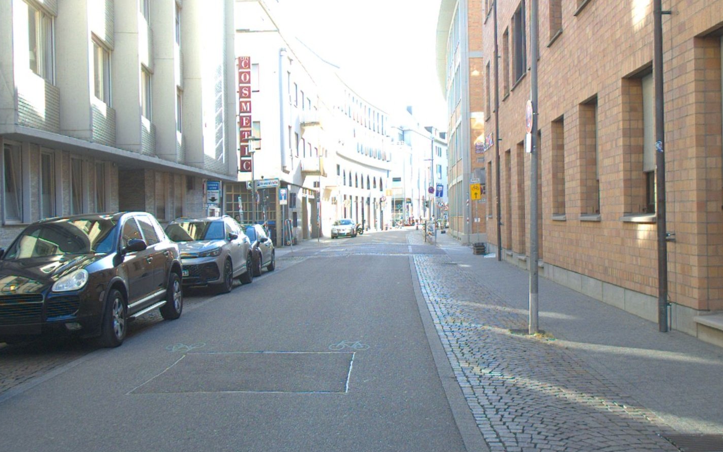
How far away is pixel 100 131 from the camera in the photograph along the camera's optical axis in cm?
1933

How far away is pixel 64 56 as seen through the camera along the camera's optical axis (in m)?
17.8

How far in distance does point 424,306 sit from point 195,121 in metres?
16.8

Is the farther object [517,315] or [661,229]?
[517,315]

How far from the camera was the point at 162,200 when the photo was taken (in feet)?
85.9

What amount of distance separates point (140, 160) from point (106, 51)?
276 centimetres

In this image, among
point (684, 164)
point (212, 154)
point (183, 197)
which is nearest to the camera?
point (684, 164)

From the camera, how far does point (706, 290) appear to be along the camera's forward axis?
988 centimetres

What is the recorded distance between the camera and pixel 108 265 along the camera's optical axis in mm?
10326

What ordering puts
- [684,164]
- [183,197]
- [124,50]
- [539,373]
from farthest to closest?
[183,197] → [124,50] → [684,164] → [539,373]

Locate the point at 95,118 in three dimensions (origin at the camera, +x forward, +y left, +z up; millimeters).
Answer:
(18333, 5945, 2279)

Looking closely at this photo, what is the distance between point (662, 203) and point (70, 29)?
12.7 m

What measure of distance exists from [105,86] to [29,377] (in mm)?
13627

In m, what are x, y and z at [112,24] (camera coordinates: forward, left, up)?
(20.91, 6.36, 4.89)

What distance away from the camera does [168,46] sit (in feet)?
82.0

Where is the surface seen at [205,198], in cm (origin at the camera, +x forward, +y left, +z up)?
(2955, 560, 95)

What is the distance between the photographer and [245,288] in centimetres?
1864

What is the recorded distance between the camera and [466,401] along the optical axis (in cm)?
700

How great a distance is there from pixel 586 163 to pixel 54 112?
10.9 metres

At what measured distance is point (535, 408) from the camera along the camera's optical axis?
268 inches

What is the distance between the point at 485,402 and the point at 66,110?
1366 cm

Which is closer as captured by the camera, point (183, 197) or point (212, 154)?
point (183, 197)
